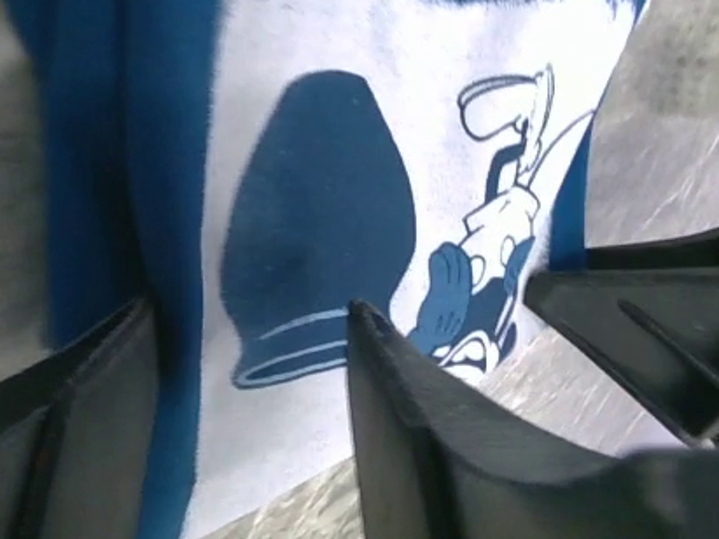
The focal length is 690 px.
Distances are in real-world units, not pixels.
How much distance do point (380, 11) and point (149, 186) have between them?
0.222ft

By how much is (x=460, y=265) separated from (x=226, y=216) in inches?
3.87

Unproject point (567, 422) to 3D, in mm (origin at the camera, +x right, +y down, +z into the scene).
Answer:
(148, 109, 517)

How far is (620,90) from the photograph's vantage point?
13.56 inches

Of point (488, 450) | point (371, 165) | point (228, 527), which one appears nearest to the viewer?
point (488, 450)

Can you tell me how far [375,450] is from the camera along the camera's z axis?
10.7 cm

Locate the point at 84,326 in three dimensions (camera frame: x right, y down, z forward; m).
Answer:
(-0.062, 0.013, 0.151)

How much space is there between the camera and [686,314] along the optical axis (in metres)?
0.261

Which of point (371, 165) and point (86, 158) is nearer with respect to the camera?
point (86, 158)

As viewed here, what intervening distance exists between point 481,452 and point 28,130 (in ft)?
0.354

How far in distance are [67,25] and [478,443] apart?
0.330 ft

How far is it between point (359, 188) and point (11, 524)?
0.402 ft

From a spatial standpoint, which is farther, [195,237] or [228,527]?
[228,527]

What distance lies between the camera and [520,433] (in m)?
0.083

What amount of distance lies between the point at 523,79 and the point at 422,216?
5.1 centimetres

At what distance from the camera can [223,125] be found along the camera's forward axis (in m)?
0.138

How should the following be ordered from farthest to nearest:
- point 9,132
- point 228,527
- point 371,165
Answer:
point 228,527 > point 371,165 > point 9,132

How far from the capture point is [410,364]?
0.106 m

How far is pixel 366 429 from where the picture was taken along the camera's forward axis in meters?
0.117

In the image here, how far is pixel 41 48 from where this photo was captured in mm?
124

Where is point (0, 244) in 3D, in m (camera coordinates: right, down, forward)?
(-0.075, -0.005, 0.135)

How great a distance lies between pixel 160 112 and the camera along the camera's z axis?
12.8 cm

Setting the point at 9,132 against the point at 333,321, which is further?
the point at 333,321
